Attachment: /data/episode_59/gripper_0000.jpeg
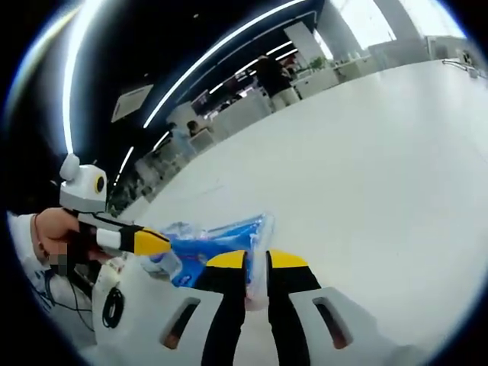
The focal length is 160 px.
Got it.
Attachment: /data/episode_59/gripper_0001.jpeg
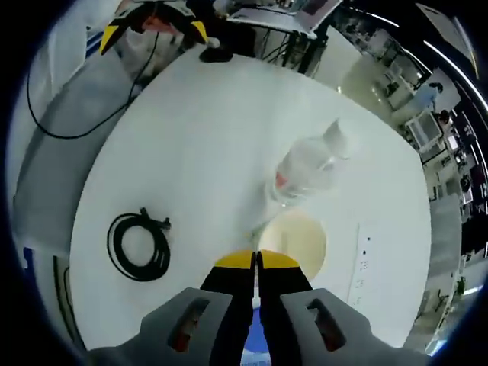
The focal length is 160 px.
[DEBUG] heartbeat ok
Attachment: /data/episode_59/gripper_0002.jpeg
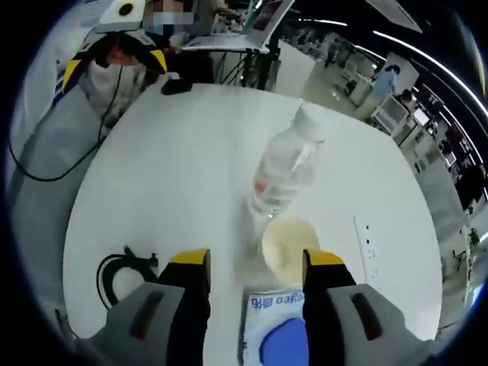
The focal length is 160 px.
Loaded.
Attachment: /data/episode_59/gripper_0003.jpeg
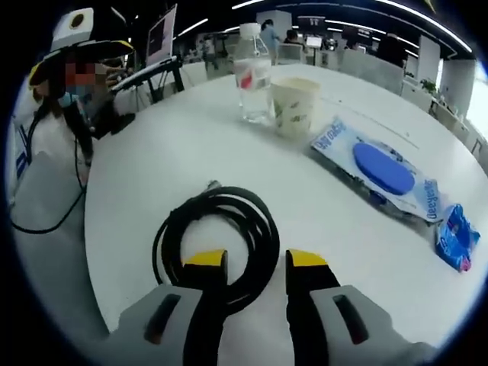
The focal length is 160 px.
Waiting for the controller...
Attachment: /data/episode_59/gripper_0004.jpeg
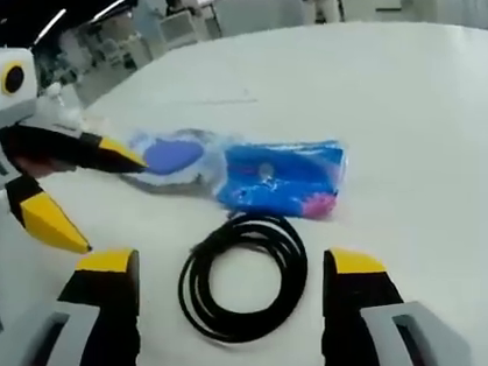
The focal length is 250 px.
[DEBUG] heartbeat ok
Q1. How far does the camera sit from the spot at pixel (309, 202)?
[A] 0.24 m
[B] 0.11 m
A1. A

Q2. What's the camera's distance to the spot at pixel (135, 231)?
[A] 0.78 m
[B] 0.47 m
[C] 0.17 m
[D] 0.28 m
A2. D

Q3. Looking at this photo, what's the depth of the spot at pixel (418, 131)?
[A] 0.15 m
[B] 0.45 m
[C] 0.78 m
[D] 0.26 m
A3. D

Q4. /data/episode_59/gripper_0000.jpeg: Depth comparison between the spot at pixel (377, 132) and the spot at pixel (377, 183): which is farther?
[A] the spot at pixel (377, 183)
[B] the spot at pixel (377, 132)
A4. B

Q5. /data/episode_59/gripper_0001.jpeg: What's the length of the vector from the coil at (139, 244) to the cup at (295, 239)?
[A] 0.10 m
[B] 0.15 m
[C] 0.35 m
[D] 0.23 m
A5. D

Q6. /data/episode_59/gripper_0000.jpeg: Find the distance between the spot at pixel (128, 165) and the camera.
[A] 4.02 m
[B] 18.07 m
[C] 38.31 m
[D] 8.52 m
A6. A

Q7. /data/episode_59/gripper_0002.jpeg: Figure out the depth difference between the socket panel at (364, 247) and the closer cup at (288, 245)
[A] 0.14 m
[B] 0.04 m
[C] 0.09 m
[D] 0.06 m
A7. C

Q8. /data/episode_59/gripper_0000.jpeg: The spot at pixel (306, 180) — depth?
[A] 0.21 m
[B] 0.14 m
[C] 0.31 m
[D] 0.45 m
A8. A

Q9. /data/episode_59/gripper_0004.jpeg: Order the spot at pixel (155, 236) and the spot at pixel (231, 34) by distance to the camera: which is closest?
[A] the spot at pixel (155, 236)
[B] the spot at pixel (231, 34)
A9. A

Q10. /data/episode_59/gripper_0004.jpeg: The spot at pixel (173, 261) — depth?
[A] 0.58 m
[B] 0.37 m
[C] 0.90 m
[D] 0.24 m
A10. D

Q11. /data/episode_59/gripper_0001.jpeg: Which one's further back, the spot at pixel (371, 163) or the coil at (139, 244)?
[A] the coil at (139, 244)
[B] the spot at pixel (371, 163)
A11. B

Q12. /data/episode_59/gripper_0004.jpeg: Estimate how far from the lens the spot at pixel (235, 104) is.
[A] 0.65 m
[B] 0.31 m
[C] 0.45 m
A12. C

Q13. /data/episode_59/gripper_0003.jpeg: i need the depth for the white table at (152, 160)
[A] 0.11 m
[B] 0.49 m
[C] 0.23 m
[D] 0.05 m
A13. C

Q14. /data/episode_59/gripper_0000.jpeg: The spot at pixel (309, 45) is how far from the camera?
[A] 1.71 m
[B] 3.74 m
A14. B

